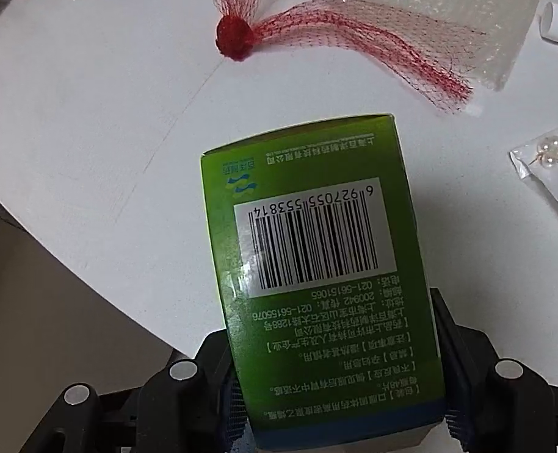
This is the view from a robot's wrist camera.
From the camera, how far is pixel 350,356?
7.4 centimetres
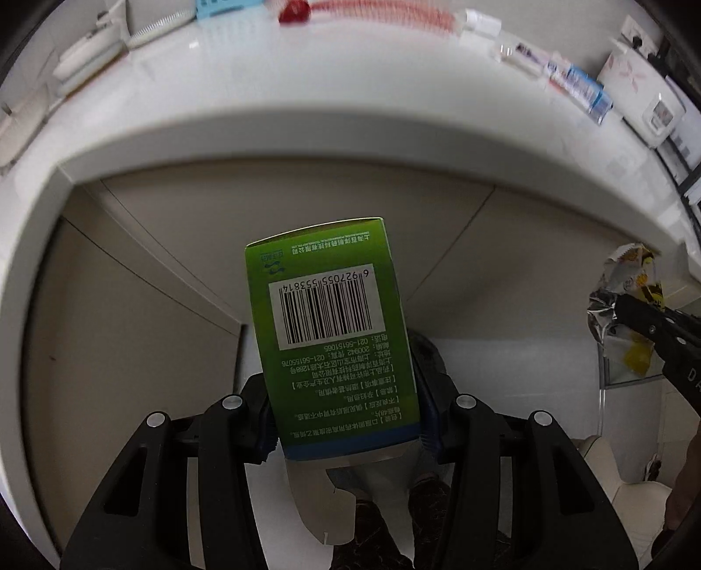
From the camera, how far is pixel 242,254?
33.1 centimetres
